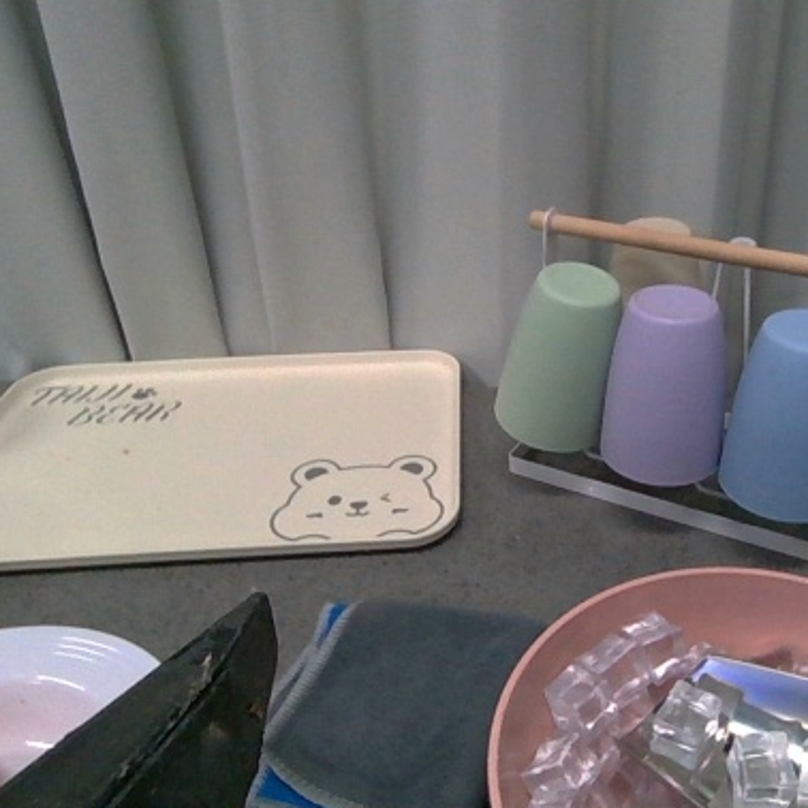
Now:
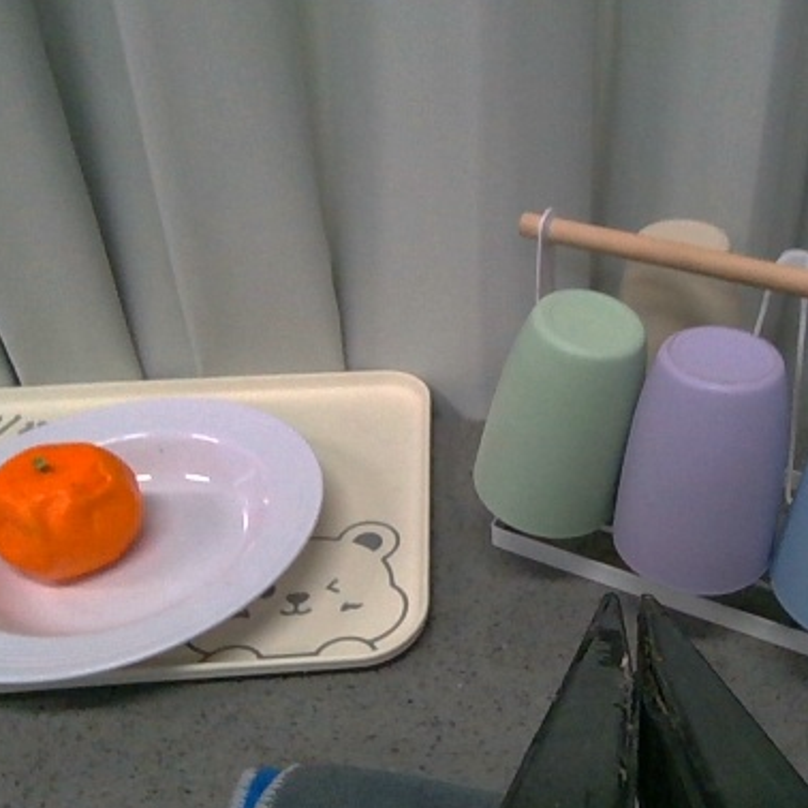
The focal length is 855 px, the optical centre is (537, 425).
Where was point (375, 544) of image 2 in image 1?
[417, 470]
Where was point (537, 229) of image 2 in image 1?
[542, 223]
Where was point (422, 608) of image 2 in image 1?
[453, 510]
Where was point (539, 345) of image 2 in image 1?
[542, 298]
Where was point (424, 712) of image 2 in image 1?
[456, 578]
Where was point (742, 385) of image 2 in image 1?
[687, 319]
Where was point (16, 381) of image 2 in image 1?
[128, 357]
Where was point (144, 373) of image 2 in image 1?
[229, 350]
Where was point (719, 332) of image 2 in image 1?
[674, 287]
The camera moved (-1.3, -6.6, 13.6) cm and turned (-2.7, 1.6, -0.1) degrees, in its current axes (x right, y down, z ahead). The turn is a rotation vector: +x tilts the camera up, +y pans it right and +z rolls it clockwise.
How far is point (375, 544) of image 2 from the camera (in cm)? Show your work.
In image 1: (417, 470)
Lens distortion: small
Without the rotation = (417, 470) rotated by (2.7, -1.6, 0.1) degrees = (393, 430)
Parallax in y = 430 - 544 = -114 px
Pixels from centre = 430 - 425 = 5 px
Depth = (focal length * move down - pixels from centre * move ahead) / parallax = (855 * (-6.6) - 5 * 13.6) / (-114) = (-5643 - 68) / (-114) = -5711 / (-114) = 50.1 cm
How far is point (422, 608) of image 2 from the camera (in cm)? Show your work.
In image 1: (453, 510)
Lens distortion: small
Without the rotation = (453, 510) rotated by (2.7, -1.6, 0.1) degrees = (429, 470)
Parallax in y = 470 - 608 = -138 px
Pixels from centre = 470 - 425 = 45 px
Depth = (focal length * move down - pixels from centre * move ahead) / parallax = (855 * (-6.6) - 45 * 13.6) / (-138) = (-5643 - 612) / (-138) = -6255 / (-138) = 45.3 cm
